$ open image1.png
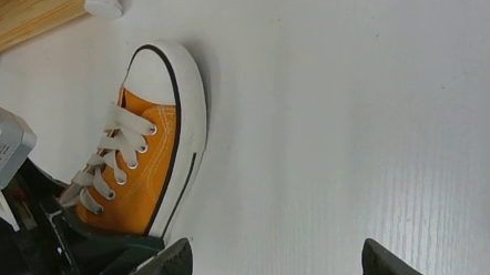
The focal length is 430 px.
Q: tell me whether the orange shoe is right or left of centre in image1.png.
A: Left
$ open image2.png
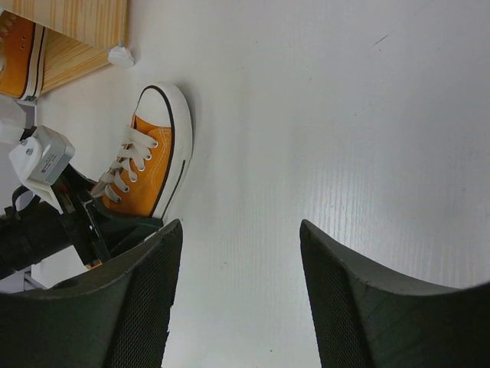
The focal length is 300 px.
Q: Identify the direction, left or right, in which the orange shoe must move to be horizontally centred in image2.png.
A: Right
